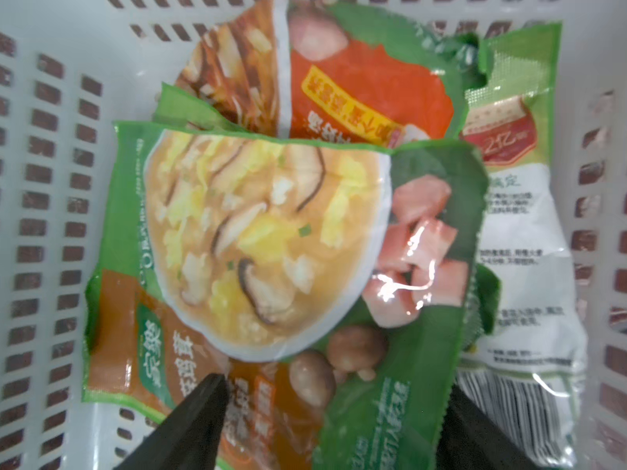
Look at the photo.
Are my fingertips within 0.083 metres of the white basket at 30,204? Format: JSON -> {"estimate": false}
